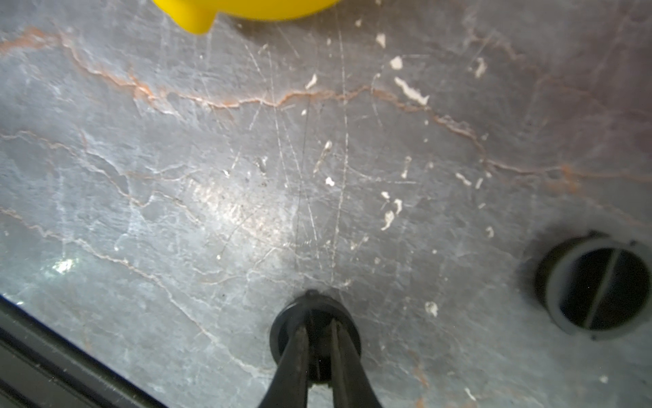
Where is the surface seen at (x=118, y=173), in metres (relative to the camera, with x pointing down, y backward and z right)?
(-0.012, -0.097, -0.086)

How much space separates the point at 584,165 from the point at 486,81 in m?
0.04

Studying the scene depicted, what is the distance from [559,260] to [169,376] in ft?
0.56

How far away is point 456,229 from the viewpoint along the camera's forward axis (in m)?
0.09

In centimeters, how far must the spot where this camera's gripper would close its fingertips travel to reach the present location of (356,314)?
1.7

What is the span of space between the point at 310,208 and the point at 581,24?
104 mm

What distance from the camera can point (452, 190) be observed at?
0.08 meters

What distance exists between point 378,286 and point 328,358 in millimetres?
34

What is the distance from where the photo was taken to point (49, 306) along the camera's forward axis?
0.368ft

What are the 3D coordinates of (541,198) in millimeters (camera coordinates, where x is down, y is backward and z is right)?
(-2, -81, 80)

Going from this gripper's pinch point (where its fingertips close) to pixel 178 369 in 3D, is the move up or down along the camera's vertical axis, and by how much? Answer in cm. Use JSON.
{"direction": "down", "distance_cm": 2.4}

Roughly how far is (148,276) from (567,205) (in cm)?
17.0

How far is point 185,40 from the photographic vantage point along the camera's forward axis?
86 millimetres

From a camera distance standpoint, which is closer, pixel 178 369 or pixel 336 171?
pixel 336 171

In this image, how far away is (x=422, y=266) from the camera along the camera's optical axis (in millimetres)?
90

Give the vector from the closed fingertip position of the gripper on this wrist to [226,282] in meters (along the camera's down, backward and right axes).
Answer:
(-0.018, -0.005, -0.041)

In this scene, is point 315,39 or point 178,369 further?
point 178,369

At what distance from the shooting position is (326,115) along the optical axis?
85mm

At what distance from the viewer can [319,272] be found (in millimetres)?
94

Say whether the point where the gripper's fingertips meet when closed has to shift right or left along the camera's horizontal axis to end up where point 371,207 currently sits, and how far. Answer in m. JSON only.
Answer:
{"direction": "right", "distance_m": 0.020}

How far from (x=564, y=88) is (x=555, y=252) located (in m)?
0.05

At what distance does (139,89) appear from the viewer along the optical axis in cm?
9.1

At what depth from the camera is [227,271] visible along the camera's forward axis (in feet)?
0.33

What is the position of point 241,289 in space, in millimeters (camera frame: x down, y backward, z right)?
(35, -100, -34)
